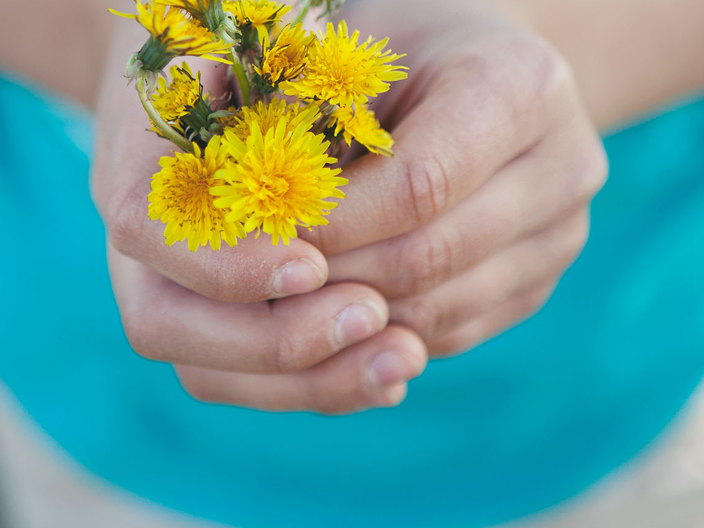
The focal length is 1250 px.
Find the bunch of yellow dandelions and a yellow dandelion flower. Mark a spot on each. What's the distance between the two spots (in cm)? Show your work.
Bunch of yellow dandelions: at (266, 101), depth ≈ 34.4 cm
Yellow dandelion flower: at (278, 180), depth ≈ 32.3 cm
Difference across the image ≈ 2.3 cm
Depth difference = 34.4 − 32.3 = 2.1 cm
Total distance = √(difference across the image² + depth difference²) = √(2.3² + 2.1²) = 3.1 cm
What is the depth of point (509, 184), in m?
0.37
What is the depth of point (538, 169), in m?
0.37
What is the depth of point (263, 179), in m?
0.32
